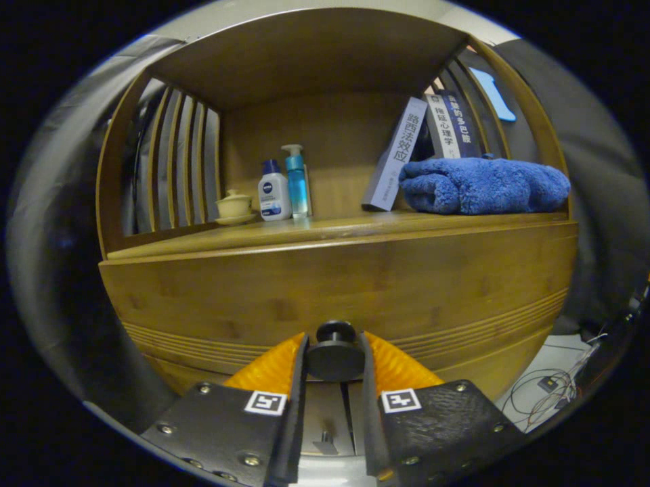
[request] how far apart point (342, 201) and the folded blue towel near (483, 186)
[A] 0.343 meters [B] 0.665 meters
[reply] [A]
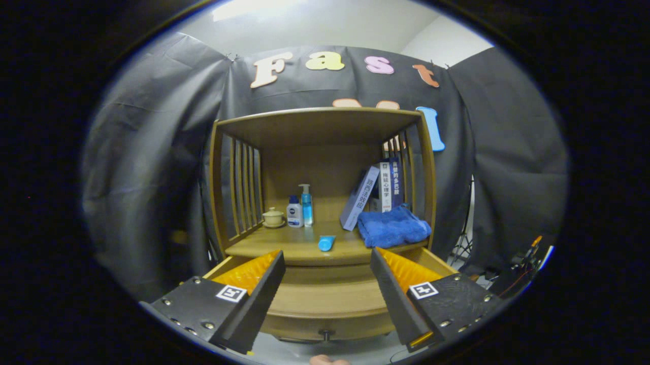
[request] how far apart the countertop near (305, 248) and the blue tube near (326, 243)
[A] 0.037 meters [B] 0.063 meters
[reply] [B]
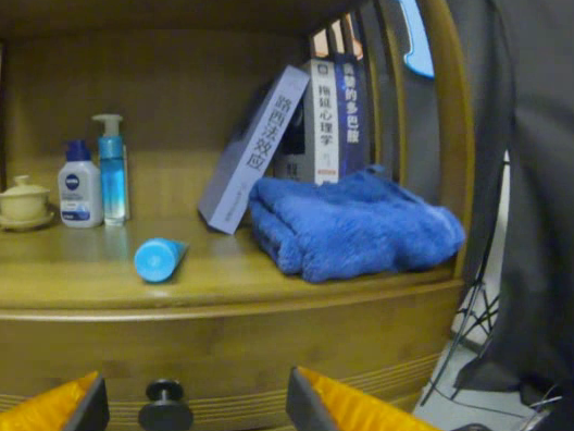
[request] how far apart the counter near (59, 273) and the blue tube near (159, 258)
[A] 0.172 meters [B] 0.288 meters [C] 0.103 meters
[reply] [C]
